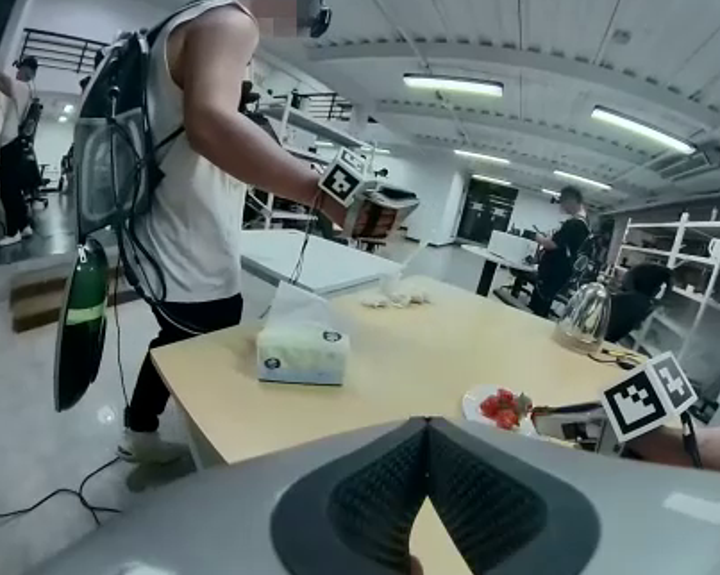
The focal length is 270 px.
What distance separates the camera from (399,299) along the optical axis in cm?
76.3

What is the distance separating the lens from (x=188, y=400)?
32.9 cm

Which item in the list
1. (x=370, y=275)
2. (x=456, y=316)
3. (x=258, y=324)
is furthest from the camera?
(x=370, y=275)

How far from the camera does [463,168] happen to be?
4.47 metres

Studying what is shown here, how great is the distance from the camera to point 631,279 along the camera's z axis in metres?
0.67

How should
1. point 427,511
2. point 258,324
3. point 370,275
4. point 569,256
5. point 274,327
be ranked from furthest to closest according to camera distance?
point 569,256 → point 370,275 → point 258,324 → point 274,327 → point 427,511

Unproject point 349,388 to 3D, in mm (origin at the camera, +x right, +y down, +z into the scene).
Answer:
(-20, 157, 409)

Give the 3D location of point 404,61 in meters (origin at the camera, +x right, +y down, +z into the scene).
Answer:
(0.399, -2.700, 2.635)

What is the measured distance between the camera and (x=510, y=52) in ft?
5.90

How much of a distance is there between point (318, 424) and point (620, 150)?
4910 mm

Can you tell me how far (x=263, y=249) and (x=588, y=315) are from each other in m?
1.16

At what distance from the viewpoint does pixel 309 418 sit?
34.0cm

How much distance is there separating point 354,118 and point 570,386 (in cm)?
487.3

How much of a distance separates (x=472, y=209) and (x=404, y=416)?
4811 millimetres

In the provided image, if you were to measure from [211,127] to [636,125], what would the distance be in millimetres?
3297

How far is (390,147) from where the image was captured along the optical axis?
4860mm

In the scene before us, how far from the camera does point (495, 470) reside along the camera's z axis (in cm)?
6.3

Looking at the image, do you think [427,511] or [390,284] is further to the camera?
[390,284]

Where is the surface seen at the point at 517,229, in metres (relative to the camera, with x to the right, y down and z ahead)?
(2.759, -1.068, 4.185)

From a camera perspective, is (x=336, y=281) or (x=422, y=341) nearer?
(x=422, y=341)

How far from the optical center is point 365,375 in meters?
0.45

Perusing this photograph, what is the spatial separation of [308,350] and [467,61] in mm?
3132

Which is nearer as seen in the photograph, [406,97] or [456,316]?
[456,316]
